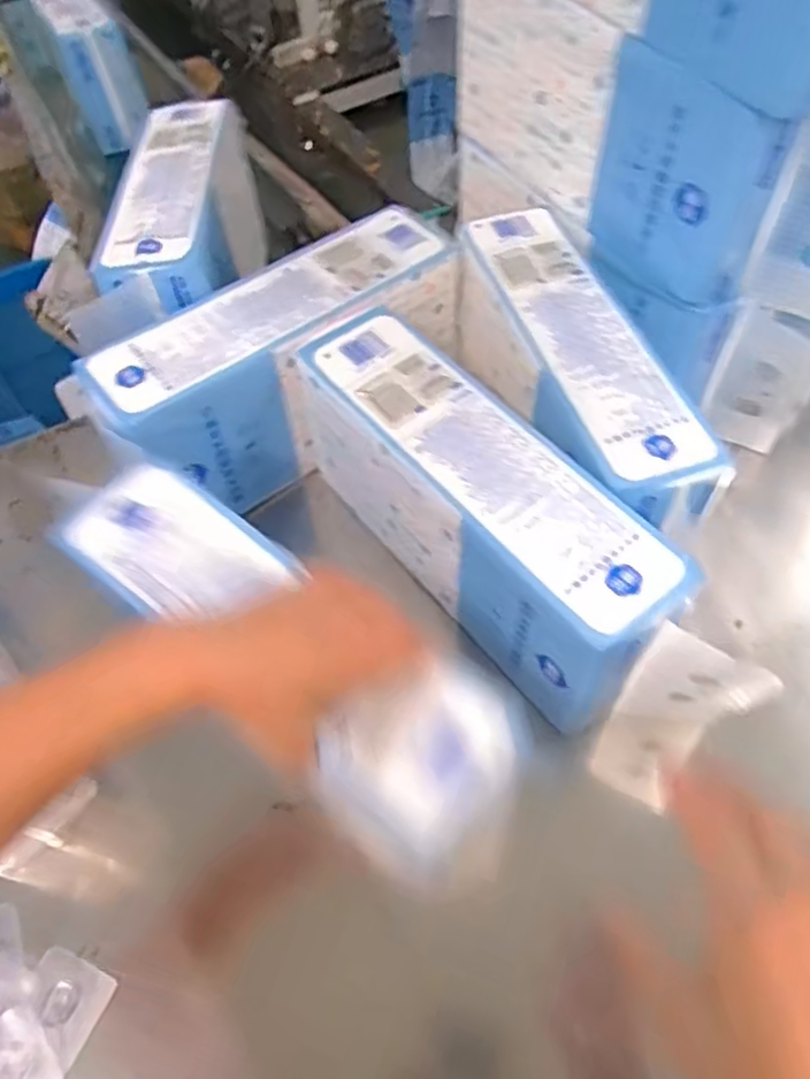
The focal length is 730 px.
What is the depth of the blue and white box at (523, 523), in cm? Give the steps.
Edge pixels: (295, 360), (641, 652)
Physical size ≈ 34.3 cm
Size in pixels = √((641 − 295)² + (652 − 360)²) = 453 px
Distance = focal length × physical size ÷ size in pixels = 730 × 34.3 ÷ 453 = 55.3 cm
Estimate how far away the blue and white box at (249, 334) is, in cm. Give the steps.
Edge pixels: (106, 430), (455, 254)
Physical size ≈ 34.3 cm
Size in pixels = √((455 − 106)² + (430 − 254)²) = 391 px
Distance = focal length × physical size ÷ size in pixels = 730 × 34.3 ÷ 391 = 64.0 cm
